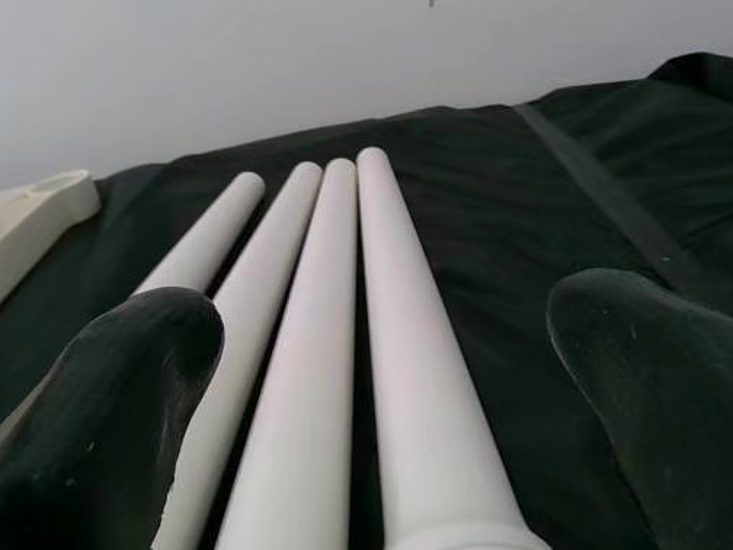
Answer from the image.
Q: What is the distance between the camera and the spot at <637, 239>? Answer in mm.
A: 315 mm.
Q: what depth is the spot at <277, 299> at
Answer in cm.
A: 29.0 cm.
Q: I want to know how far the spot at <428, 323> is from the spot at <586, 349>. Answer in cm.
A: 13.7 cm.
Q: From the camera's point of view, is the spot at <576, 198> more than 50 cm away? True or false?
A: False.
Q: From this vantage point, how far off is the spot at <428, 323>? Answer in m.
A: 0.229 m.
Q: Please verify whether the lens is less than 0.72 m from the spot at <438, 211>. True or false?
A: True.
